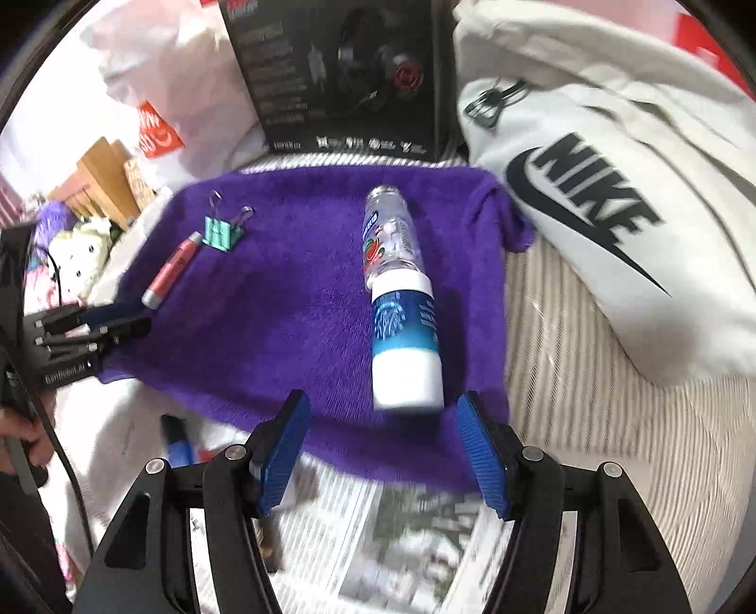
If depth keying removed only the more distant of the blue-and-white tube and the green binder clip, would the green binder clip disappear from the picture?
yes
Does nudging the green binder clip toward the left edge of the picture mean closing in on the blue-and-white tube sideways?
no
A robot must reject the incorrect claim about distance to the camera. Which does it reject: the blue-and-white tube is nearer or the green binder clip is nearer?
the green binder clip is nearer
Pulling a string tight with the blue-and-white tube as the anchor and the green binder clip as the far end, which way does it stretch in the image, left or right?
left
